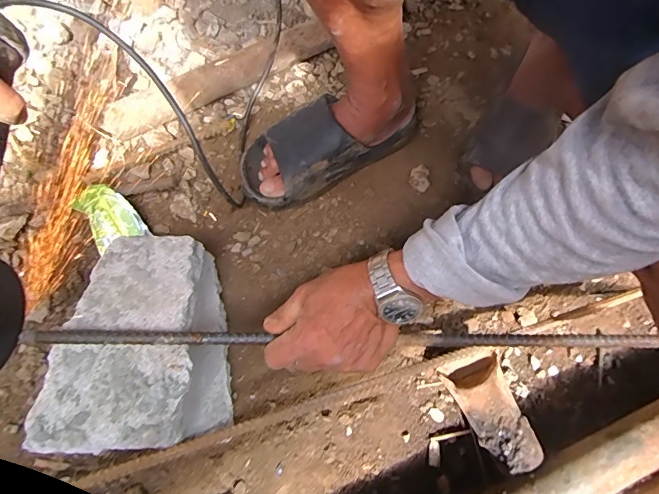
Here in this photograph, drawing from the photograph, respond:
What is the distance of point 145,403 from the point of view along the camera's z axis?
13.38 inches

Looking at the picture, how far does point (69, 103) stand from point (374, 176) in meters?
0.449

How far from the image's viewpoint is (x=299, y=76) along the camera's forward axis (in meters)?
0.621

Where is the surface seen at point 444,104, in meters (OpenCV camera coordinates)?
(0.179, -0.223, 0.629)

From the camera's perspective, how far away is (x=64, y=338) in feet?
1.148

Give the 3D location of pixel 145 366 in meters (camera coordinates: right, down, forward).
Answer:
(-0.163, 0.105, 0.354)

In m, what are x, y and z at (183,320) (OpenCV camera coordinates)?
(-0.139, 0.069, 0.380)

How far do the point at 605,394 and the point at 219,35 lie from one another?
0.720 metres

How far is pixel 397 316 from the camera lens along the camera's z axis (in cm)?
34.2

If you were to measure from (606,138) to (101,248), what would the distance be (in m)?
0.515

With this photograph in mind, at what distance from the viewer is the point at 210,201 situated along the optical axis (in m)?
0.532

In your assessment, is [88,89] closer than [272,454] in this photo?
No

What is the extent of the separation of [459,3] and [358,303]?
0.654 m

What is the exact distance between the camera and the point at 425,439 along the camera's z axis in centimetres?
43.2

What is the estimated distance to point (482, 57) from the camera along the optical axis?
668mm

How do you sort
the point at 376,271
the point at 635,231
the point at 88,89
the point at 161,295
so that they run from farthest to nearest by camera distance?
the point at 88,89 > the point at 161,295 > the point at 376,271 > the point at 635,231

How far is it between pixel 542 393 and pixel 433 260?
0.937ft

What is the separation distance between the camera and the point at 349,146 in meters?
0.501

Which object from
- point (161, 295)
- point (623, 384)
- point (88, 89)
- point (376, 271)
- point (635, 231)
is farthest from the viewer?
point (88, 89)

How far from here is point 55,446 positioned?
324mm

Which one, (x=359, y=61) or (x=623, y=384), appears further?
(x=623, y=384)

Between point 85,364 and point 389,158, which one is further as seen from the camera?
point 389,158

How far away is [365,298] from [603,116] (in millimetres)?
211
